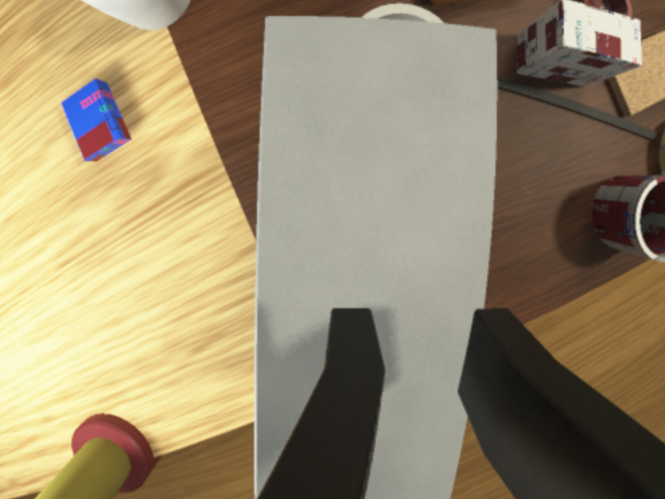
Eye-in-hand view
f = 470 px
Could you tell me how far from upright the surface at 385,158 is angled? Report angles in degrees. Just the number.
90
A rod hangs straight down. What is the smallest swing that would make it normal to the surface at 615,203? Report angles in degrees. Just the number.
90
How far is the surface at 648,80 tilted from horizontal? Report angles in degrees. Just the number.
0
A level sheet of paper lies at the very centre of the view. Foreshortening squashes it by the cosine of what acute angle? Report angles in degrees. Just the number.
9
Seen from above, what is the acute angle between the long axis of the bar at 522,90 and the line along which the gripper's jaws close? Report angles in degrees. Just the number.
10
